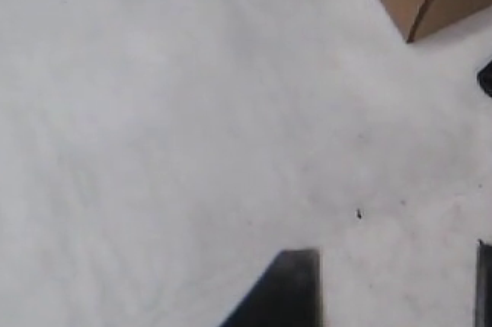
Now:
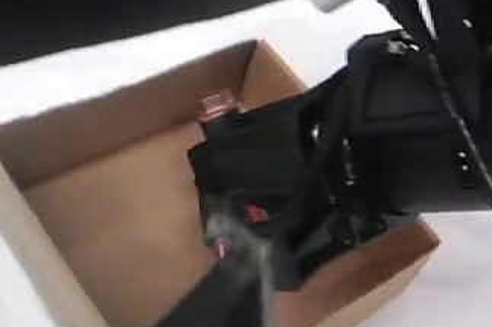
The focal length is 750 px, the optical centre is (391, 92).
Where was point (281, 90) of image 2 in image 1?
out of view
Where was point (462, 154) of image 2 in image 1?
moved
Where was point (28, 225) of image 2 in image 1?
out of view
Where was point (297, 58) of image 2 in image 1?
out of view
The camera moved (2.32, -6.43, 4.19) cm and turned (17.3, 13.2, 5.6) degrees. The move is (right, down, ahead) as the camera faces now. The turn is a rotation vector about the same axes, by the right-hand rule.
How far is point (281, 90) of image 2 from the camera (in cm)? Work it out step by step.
In image 1: out of view, so can't triangulate
Estimated depth: about 39.8 cm
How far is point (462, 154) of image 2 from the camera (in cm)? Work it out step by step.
In image 1: it moved, so can't triangulate
Estimated depth: about 25.1 cm
